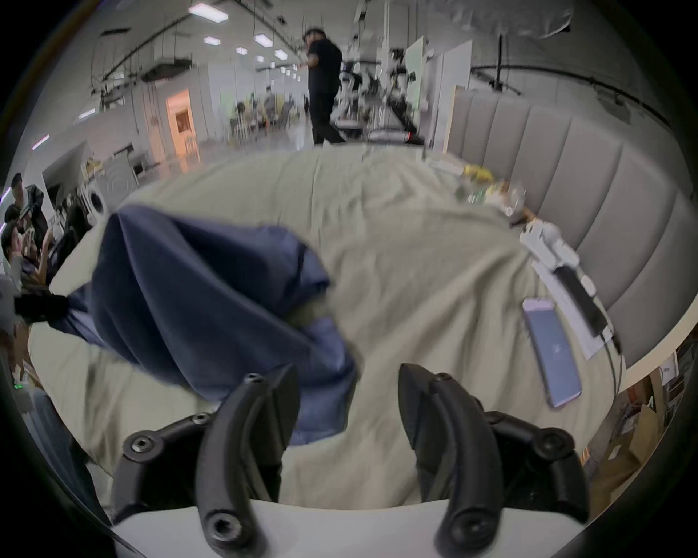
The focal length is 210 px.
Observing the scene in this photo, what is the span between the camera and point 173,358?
0.449 feet

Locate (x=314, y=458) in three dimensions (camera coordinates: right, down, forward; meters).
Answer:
(-0.029, 0.148, 0.127)

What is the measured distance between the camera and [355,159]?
0.646m

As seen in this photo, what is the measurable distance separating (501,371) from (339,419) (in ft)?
0.590

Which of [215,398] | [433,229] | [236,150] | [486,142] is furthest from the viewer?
[236,150]

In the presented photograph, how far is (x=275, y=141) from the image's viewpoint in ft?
11.728

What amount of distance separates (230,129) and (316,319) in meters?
7.139

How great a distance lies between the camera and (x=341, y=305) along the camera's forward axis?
0.777 feet

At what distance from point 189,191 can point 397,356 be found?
776mm

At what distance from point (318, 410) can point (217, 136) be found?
7401 millimetres

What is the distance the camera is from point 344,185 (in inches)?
18.57

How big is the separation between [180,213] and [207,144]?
23.069ft

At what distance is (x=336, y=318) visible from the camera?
0.226 m

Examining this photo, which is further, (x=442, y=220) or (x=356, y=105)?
(x=356, y=105)

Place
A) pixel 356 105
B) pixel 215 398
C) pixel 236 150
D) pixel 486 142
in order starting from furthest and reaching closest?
pixel 236 150, pixel 356 105, pixel 486 142, pixel 215 398

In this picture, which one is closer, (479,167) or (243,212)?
(243,212)

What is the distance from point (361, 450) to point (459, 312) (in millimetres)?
187

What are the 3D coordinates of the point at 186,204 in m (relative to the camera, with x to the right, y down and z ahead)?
(-0.470, -0.215, 0.451)

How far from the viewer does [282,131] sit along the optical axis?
436.7 cm

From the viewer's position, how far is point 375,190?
0.456 meters

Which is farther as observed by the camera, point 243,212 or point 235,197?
point 235,197

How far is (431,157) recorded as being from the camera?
2.358 ft

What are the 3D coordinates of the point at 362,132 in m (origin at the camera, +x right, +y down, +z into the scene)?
(0.252, -2.756, 3.246)
